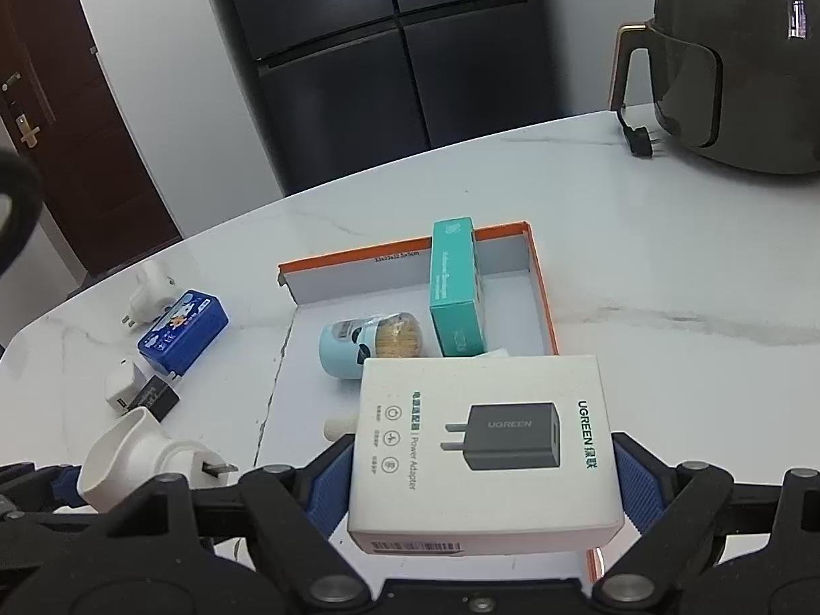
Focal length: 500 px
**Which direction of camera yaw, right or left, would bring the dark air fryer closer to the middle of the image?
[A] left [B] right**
[B]

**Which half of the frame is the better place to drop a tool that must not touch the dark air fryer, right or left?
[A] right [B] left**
[B]

